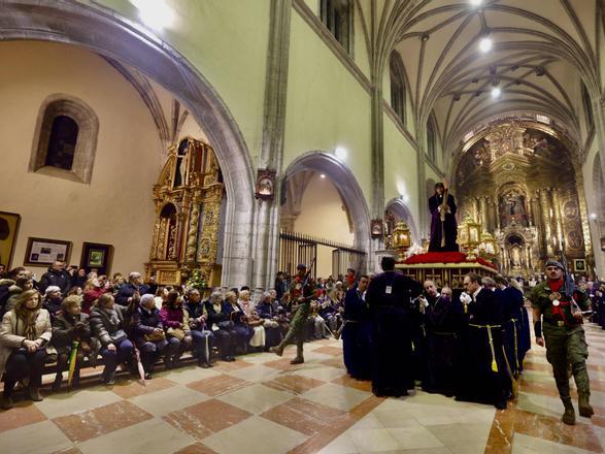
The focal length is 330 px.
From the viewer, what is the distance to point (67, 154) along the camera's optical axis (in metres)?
10.6

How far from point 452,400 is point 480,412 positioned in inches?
14.4

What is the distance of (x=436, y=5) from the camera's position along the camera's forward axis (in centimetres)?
1394

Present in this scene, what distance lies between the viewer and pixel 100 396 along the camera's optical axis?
11.5 ft

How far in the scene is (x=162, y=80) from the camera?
6.58m

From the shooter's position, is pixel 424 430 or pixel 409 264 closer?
pixel 424 430

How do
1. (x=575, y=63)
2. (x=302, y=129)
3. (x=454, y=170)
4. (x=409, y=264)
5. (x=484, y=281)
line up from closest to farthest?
(x=484, y=281), (x=409, y=264), (x=302, y=129), (x=575, y=63), (x=454, y=170)

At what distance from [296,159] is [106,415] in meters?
7.00

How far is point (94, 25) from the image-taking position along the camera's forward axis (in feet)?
17.3

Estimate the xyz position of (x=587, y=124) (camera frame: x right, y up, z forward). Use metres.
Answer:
(15.88, 5.70, 18.24)

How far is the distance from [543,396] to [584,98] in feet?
70.1

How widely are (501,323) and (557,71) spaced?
72.9ft

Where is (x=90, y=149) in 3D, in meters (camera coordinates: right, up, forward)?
(-6.93, 2.54, 10.90)

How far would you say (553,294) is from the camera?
316 cm

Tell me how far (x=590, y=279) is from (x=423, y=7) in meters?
18.0

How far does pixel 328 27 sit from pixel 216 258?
8888 millimetres

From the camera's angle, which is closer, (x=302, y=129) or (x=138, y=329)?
(x=138, y=329)

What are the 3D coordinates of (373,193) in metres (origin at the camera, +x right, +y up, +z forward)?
(2.76, 1.30, 12.83)

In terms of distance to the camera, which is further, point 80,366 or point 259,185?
point 259,185

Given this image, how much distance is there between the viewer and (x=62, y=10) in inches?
193

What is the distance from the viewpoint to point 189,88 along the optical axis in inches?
265

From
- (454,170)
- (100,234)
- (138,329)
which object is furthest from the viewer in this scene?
(454,170)

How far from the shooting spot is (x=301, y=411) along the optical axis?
3125 mm
